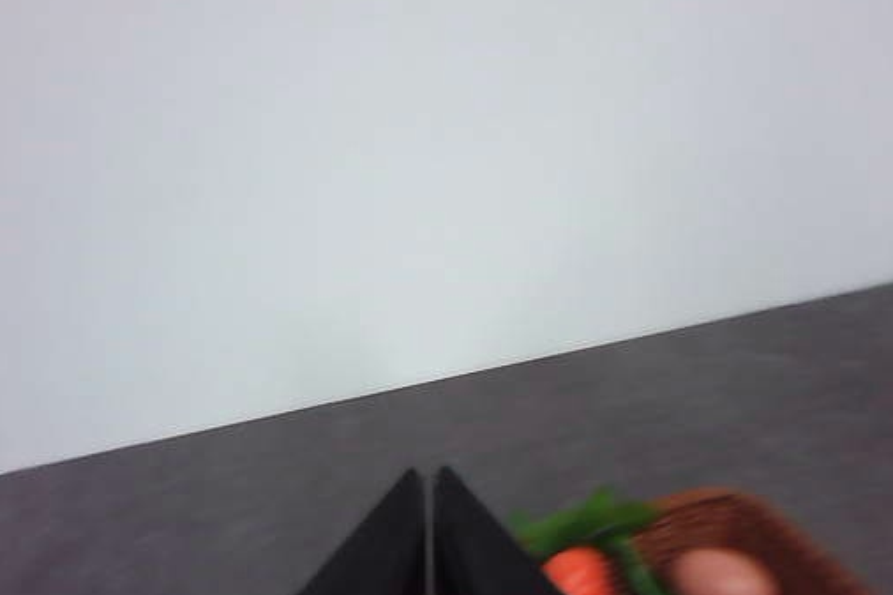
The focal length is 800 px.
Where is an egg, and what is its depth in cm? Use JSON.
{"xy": [727, 587], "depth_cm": 46.6}
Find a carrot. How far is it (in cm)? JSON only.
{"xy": [579, 571], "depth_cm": 46.0}
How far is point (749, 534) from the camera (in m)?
0.504
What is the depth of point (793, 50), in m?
0.771
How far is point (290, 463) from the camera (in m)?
0.717
